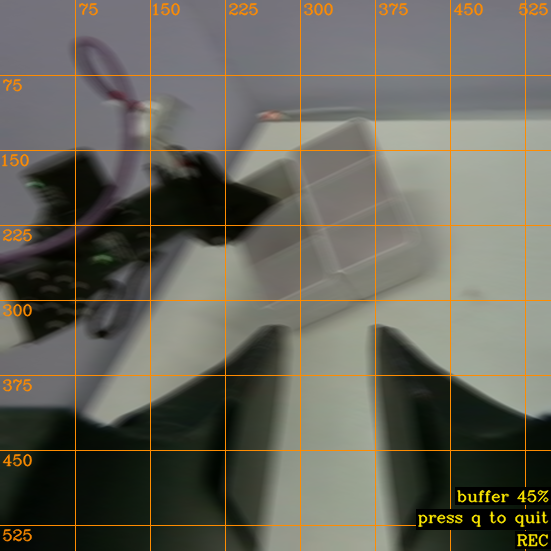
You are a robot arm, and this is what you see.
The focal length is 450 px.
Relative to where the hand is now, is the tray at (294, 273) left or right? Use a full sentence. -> The lateral correction needed for the tray at (294, 273) is to the left.
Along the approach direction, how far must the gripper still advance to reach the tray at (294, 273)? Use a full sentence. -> Counting only the direction the gripper points, the tray at (294, 273) is ahead of the jaw tips by 27.8 cm.
